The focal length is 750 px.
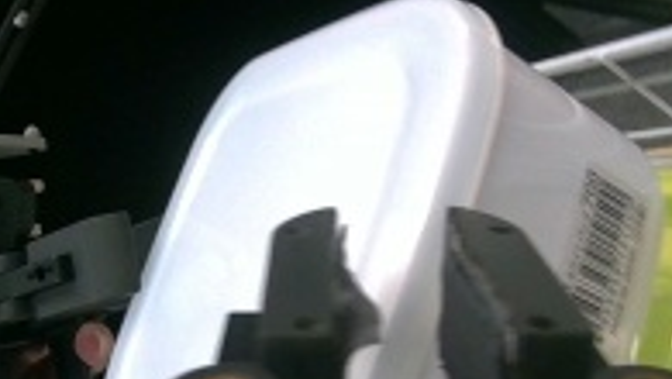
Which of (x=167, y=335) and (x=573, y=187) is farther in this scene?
(x=167, y=335)

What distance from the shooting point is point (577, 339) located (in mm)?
74

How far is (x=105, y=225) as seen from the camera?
204 millimetres

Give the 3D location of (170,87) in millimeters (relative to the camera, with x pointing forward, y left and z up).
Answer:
(1221, 268, 163)

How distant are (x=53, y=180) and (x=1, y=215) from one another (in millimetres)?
894

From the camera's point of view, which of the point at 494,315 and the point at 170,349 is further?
the point at 170,349

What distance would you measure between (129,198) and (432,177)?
1127 millimetres

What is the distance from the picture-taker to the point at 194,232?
189 mm

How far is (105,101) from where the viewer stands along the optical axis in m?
1.162

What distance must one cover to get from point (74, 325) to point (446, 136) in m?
0.167

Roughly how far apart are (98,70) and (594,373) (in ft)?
3.827

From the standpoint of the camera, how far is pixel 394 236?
11.1 cm

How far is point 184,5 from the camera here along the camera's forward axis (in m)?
1.232

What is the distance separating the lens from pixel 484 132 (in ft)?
0.394

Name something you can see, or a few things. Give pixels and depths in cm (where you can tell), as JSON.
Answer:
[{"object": "barcode label", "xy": [601, 239], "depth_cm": 15.0}, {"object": "tub", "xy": [377, 163]}]

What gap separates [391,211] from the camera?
4.48 inches

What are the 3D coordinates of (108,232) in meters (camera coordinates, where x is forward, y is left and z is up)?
(0.203, 0.062, -0.012)

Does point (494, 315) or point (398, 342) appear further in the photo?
point (398, 342)
